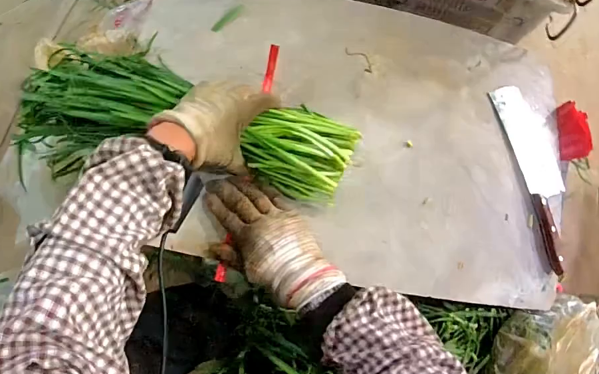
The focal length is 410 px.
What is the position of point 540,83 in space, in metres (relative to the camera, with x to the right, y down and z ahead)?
(0.424, -0.176, 0.603)

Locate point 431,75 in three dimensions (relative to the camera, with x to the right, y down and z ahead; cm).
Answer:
(20.1, -16.3, 57.2)

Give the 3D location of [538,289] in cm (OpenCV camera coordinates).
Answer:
(35.2, 14.4, 50.7)

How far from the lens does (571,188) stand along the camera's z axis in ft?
2.908

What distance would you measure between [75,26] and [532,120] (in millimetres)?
1081

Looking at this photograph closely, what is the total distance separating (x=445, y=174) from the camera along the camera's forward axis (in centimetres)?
53.5

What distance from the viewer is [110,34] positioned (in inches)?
25.20

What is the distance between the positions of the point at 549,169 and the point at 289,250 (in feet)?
1.384

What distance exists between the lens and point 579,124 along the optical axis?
544mm

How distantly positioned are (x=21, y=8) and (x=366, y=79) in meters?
0.979

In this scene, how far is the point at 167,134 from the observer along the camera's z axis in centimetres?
39.3

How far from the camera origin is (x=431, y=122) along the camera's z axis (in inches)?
21.86

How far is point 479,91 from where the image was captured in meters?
0.574

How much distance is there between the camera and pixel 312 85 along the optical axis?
559 millimetres

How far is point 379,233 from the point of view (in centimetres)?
50.6
